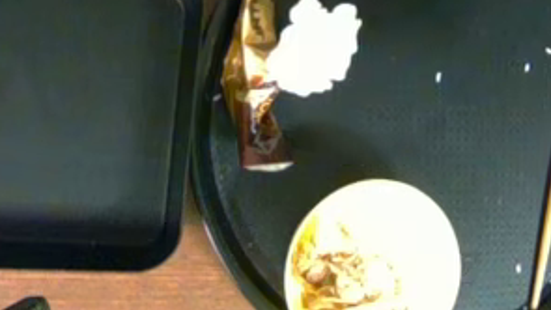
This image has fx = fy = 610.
Q1. Judge whether the spot at (103, 118) lies more than 60 cm away from the camera. Reply YES or NO.
A1. NO

Q2. how far between the spot at (451, 23) and the spot at (103, 118)
(Unit: cm)
A2. I get 25.8 cm.

Q3. Where along the depth axis is the spot at (113, 230), counting from the camera (cm)?
A3. I'd say 41.1 cm.

Q4. For the log: distance between the spot at (183, 251) and the spot at (213, 178) (cm)?
A4. ~5.2 cm

Q5. In this image, is the spot at (213, 178) over 19 cm away from the camera? Reply YES or NO.
A5. YES

Q6. Taking 72 cm as the threshold, is the spot at (451, 23) beyond it from the camera? Reply YES or NO.
A6. NO

Q7. Where along the depth axis is the spot at (183, 251), counting from the camera (cm)?
A7. 42.1 cm from the camera.

Q8. What distance separates the spot at (225, 297) from the camera (cm)?
A8. The spot at (225, 297) sits about 42.7 cm away.

